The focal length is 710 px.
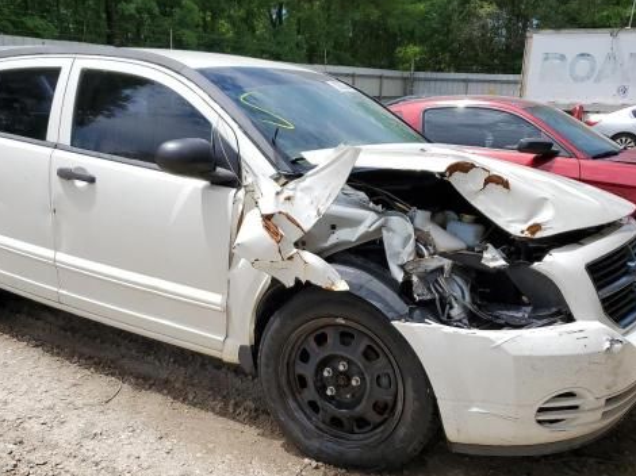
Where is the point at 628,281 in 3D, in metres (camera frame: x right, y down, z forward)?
(1.33, 0.19, 3.12)

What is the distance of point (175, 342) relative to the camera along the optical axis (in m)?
3.56

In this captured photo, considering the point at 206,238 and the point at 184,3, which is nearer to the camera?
the point at 206,238

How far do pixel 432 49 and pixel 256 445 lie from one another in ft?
133

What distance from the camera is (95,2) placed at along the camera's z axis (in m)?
25.9

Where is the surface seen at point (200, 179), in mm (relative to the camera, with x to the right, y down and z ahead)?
(-549, -276, 3311)

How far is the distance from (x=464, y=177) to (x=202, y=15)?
32664 millimetres

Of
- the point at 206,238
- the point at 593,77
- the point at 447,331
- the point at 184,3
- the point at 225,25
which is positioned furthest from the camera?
the point at 225,25

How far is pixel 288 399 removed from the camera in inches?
125

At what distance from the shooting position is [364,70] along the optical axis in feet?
106

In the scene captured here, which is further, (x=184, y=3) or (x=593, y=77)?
(x=184, y=3)

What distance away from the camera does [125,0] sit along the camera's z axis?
27.1 m

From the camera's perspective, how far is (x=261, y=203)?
2932 millimetres

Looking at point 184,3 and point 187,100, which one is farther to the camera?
point 184,3

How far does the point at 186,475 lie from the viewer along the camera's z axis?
121 inches

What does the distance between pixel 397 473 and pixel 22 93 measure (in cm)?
306

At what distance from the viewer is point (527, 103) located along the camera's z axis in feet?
22.4

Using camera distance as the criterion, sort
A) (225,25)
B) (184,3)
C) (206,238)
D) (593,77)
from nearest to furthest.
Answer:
(206,238) < (593,77) < (184,3) < (225,25)

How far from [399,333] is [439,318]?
0.54ft

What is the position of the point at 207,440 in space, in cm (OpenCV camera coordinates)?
(-54, 98, 338)

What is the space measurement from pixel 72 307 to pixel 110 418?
29.1 inches

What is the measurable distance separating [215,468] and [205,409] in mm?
597

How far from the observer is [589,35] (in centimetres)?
1938
